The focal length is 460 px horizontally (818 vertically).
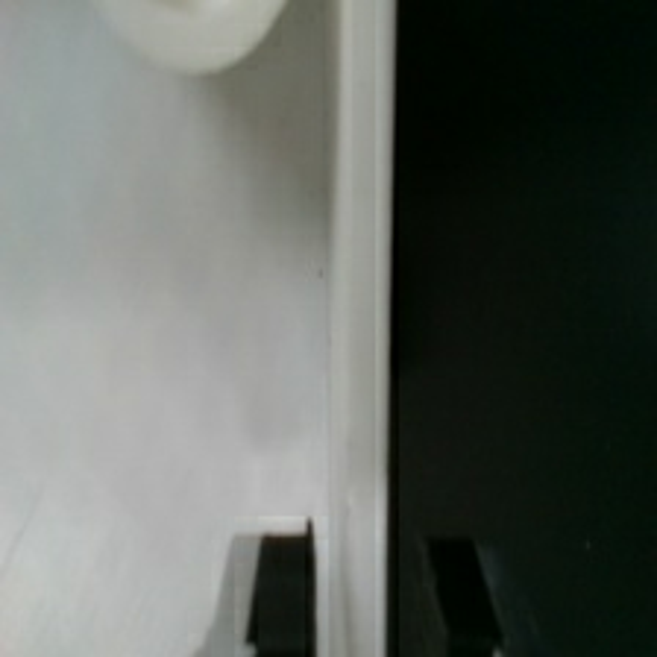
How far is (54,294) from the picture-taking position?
100mm

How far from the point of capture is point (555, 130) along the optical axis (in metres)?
0.10

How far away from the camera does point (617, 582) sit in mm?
125

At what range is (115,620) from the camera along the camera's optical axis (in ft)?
0.38

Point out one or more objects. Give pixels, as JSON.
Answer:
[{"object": "round corner socket", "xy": [195, 30]}]

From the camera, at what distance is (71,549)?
11.2 cm

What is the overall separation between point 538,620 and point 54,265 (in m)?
0.13

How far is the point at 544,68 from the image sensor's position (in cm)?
9.4

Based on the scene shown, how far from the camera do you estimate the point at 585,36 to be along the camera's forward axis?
0.307 ft

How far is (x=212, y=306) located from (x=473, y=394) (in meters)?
0.06

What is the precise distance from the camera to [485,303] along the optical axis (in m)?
0.10

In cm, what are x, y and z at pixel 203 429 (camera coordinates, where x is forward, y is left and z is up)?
(10.9, 3.1, -1.4)

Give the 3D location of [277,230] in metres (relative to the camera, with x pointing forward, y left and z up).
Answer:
(0.102, 0.012, 0.012)

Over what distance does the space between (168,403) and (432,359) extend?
61 millimetres

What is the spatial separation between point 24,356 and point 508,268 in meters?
0.11

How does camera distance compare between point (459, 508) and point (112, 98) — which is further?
point (459, 508)
